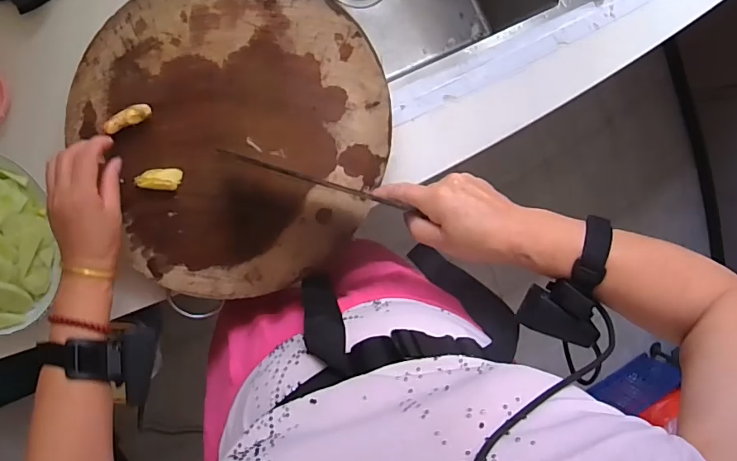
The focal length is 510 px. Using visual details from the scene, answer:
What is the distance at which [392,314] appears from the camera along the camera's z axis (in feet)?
1.324

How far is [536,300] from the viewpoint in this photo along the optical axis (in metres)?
0.392

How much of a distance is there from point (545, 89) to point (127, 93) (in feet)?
1.649

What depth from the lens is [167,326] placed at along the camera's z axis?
1.251m

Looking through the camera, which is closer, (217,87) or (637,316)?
(637,316)

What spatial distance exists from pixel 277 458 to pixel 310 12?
16.34 inches

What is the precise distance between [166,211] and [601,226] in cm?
40.0

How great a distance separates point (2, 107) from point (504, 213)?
1.678ft

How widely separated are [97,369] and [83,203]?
0.465 feet

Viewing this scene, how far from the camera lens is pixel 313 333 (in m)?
0.375

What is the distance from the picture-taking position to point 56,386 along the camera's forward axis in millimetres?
341

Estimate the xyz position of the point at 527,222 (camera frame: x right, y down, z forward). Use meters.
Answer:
(0.129, -0.002, 0.397)

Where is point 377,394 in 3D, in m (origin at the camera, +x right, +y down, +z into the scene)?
(0.010, 0.105, 0.317)

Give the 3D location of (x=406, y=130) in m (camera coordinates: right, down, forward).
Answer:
(0.044, -0.111, 0.570)

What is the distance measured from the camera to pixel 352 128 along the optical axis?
51.3 cm

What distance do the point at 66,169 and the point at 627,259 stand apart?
1.532 ft

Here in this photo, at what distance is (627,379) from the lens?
1615 millimetres

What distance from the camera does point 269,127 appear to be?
492mm

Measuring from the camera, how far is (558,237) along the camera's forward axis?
0.385 m
